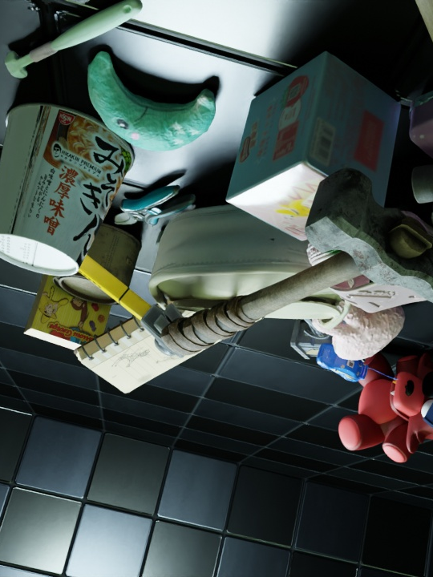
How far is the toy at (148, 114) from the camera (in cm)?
59.7
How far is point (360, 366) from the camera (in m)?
0.947
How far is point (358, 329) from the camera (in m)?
0.880
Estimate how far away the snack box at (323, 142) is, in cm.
54.3
